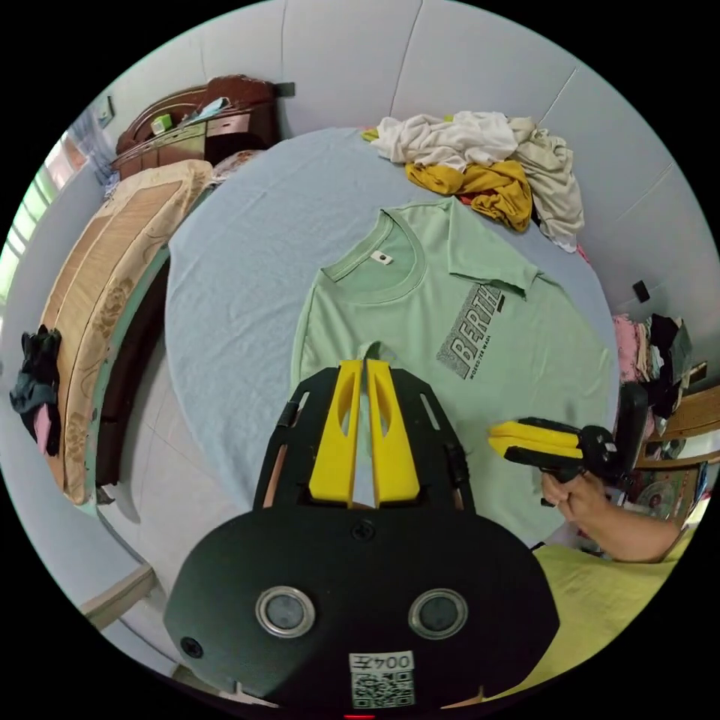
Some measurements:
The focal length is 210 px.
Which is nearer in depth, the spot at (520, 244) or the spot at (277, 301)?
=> the spot at (277, 301)
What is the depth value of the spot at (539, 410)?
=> about 32.2 cm
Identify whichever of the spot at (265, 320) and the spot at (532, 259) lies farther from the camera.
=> the spot at (532, 259)
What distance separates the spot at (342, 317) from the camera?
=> about 30.0 cm
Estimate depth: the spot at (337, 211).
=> about 34.9 cm
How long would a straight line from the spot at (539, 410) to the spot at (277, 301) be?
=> about 51.1 cm
